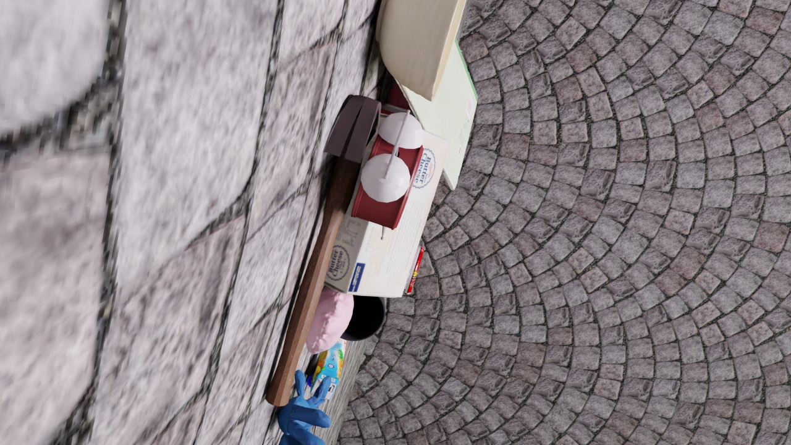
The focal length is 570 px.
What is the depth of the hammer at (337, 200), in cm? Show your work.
Edges: (363, 96), (267, 399)
Physical size across the line of sight ≈ 32.0 cm
Size in the image = √((363 - 267)² + (399 - 96)²) = 318 px
Distance from the camera = focal length × physical size / size in the image = 570 × 32.0 / 318 = 57.4 cm
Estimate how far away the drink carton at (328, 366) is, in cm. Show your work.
Edges: (344, 339), (325, 401)
Physical size across the line of sight ≈ 10.2 cm
Size in the image = √((344 - 325)² + (401 - 339)²) = 65 px
Distance from the camera = focal length × physical size / size in the image = 570 × 10.2 / 65 = 89.4 cm
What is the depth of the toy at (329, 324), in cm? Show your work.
Edges: (335, 289), (315, 354)
Physical size across the line of sight ≈ 8.1 cm
Size in the image = √((335 - 315)² + (354 - 289)²) = 68 px
Distance from the camera = focal length × physical size / size in the image = 570 × 8.1 / 68 = 67.9 cm
